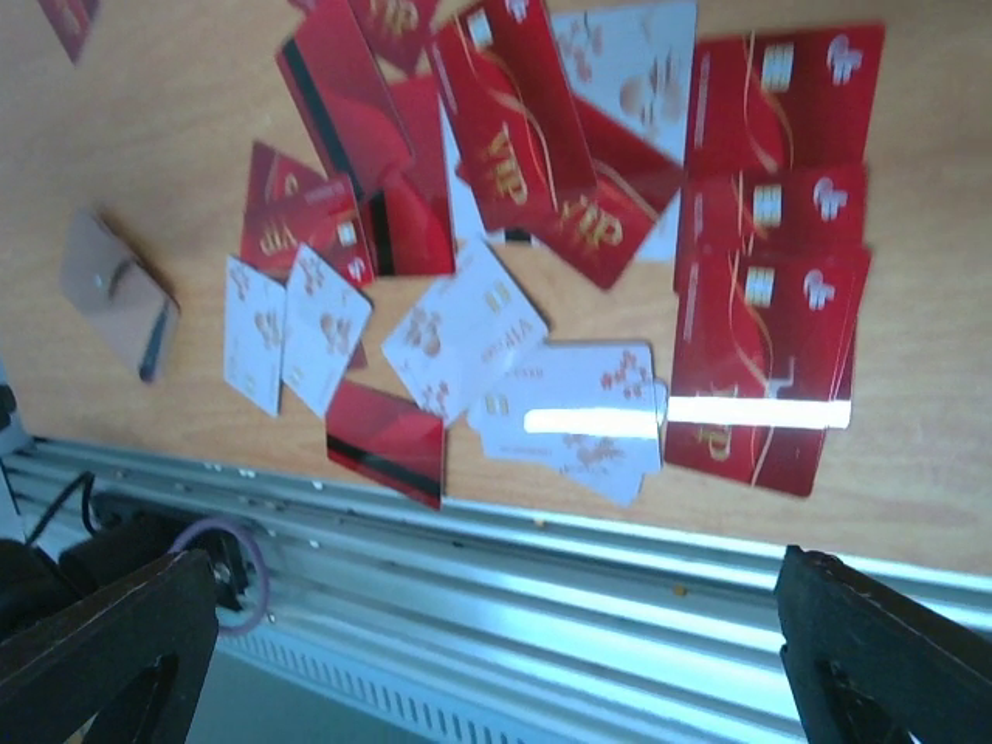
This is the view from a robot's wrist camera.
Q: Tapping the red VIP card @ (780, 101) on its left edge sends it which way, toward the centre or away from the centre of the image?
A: away from the centre
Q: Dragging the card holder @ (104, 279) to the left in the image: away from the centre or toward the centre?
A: away from the centre
